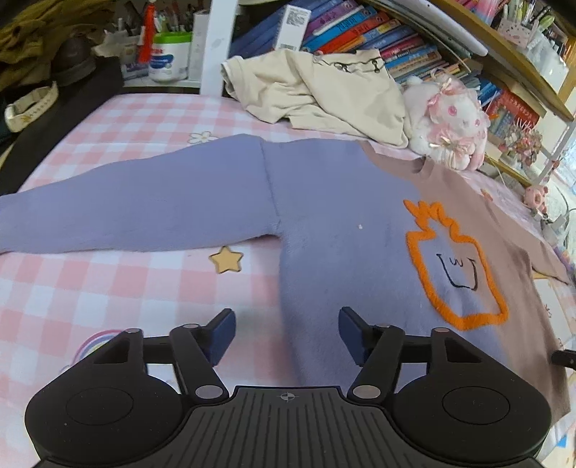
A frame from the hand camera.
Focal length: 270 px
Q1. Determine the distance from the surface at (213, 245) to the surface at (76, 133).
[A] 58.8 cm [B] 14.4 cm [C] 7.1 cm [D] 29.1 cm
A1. D

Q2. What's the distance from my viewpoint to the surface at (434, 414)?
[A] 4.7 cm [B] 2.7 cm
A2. A

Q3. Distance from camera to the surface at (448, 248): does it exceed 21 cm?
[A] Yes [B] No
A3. A

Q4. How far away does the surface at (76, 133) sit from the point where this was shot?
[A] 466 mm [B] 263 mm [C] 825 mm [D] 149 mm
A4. B

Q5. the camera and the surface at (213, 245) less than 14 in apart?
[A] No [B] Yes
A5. B

